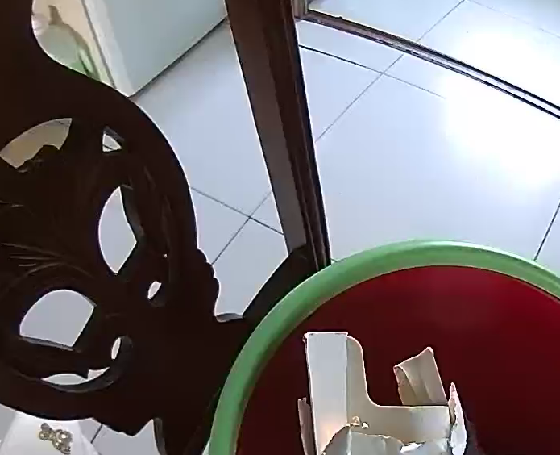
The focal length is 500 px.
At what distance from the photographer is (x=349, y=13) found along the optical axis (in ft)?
5.09

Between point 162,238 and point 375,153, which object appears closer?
point 162,238

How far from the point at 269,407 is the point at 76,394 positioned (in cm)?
11.6

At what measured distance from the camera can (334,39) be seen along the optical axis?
146.5 cm

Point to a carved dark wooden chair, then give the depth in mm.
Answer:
(45,257), 227 mm

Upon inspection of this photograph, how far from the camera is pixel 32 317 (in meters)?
0.25

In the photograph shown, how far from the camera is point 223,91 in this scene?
1368 mm

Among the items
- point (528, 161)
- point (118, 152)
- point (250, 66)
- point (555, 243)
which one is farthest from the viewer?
point (528, 161)

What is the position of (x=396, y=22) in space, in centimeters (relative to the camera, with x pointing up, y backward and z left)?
(68.7, -150.4, -33.7)

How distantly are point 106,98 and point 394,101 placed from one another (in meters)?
1.15

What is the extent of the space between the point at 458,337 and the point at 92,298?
0.710 ft

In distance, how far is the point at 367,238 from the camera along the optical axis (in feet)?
3.42

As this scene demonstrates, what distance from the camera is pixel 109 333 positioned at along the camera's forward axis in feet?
0.90

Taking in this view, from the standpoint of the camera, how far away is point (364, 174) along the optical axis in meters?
1.14

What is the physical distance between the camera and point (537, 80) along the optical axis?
130.6 centimetres

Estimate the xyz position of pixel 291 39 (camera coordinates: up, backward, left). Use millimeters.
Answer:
(119, -299, -1)

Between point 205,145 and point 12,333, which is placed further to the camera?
point 205,145

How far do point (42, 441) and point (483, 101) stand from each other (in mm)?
1299
